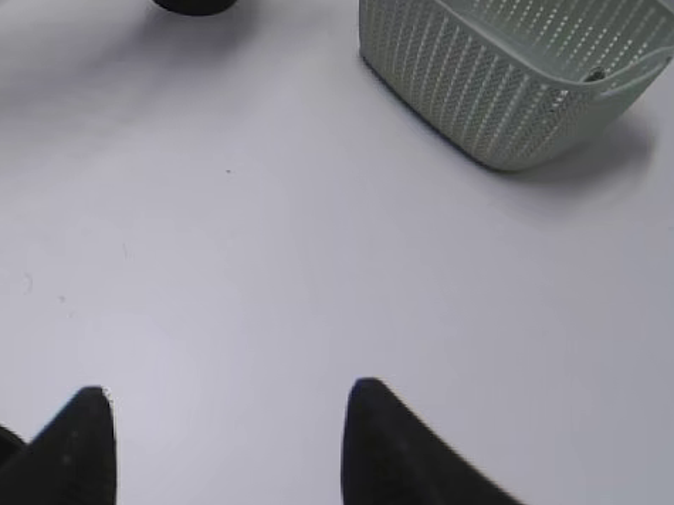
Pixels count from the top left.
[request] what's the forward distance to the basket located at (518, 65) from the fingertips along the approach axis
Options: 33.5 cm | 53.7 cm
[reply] 33.5 cm
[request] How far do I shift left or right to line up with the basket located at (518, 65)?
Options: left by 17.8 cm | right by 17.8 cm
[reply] right by 17.8 cm
